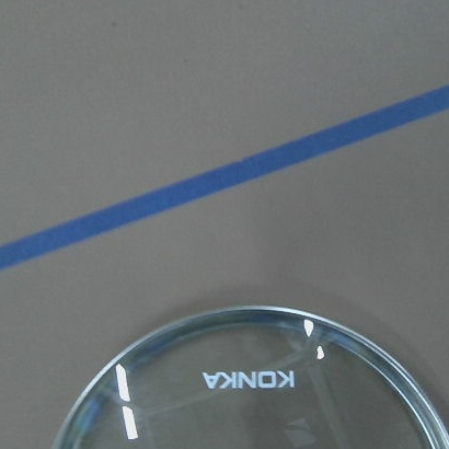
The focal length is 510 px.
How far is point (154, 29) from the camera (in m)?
0.231
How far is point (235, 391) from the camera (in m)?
0.219
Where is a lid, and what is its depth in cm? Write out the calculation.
Pixel: (243, 415)
Opposite edges: (68, 416), (437, 416)
Size in the image = 437 − 68 = 369 px
Actual size ≈ 15.7 cm
Distance from the camera = focal length × actual size ÷ size in the image = 510 × 15.7 ÷ 369 = 21.7 cm
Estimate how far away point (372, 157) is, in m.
0.227
